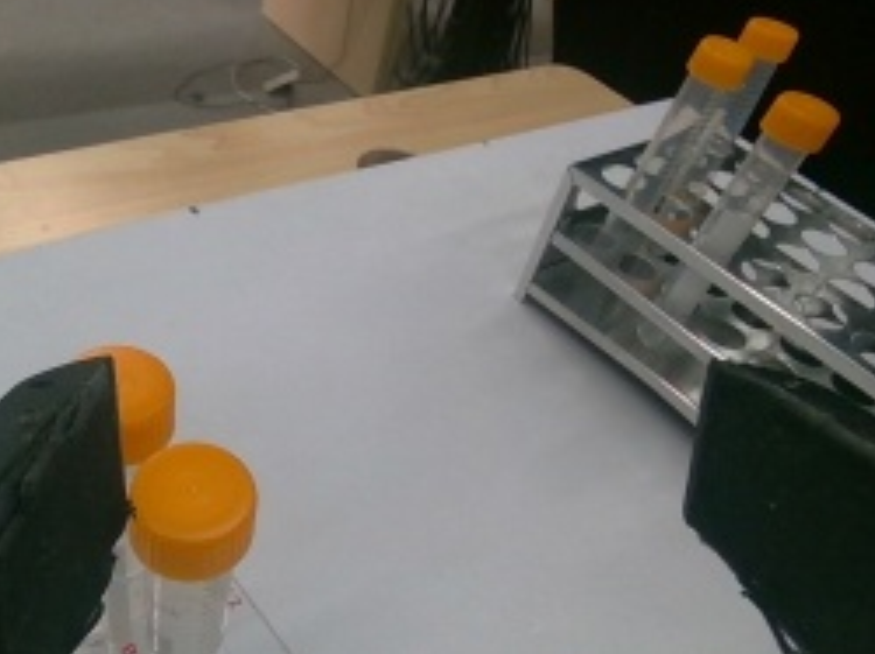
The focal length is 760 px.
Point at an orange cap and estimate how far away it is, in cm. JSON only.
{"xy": [190, 484], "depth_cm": 12.3}
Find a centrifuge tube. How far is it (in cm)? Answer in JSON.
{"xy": [799, 120], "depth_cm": 24.7}
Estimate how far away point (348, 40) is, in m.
1.910
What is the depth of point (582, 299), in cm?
34.3
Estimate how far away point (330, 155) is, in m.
0.472
